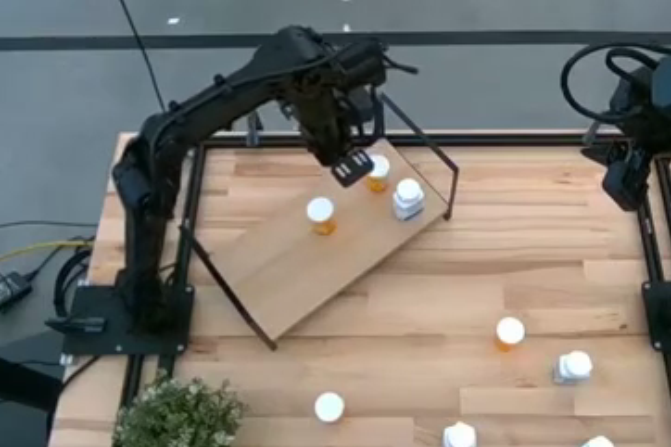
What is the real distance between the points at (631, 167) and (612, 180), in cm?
2.5
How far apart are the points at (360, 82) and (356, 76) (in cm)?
1.1
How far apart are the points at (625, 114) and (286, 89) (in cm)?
38.9
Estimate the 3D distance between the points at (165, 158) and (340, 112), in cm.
24.2
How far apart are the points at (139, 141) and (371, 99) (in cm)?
32.1
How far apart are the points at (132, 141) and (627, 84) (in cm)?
57.3
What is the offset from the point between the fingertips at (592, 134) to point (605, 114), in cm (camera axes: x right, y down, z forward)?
1.3, -2.3, -1.0
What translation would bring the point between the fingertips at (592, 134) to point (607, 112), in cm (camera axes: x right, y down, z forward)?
1.4, -2.5, -1.2
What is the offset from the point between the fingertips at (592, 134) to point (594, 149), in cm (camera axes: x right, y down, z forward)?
-0.8, 2.3, -3.4
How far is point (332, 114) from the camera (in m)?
0.81
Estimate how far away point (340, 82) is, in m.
0.75
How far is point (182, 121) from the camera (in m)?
0.69
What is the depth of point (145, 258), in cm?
83.3
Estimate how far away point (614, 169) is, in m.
0.62
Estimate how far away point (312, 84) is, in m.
0.72
